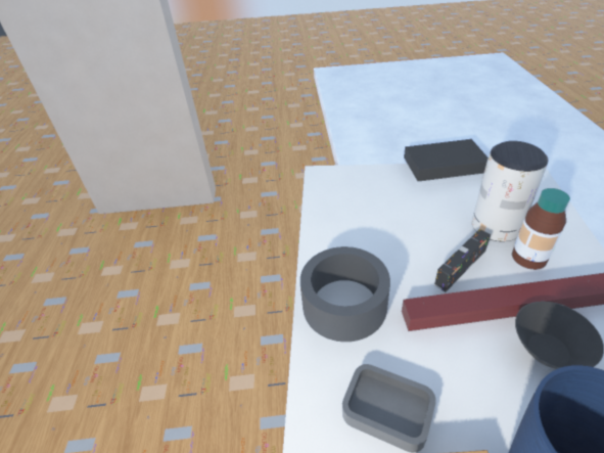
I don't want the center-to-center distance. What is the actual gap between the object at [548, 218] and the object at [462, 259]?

32 millimetres

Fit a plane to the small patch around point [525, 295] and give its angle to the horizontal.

0°

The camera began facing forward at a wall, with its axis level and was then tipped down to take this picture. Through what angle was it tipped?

42°

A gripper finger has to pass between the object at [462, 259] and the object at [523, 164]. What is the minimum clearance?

19 millimetres

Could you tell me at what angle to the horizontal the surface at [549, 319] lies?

55°

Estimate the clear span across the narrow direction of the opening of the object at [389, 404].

46 millimetres

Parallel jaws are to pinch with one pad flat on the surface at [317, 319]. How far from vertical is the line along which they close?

90°

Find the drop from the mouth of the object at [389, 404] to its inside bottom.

13 millimetres

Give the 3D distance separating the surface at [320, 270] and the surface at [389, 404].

164 millimetres

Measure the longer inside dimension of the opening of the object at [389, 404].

69 millimetres

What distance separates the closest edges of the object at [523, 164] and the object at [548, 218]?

10 millimetres

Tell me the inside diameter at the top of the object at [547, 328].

78 millimetres

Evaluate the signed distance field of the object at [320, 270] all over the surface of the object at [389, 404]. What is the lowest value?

39 millimetres

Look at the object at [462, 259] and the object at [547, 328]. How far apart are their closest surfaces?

79 millimetres

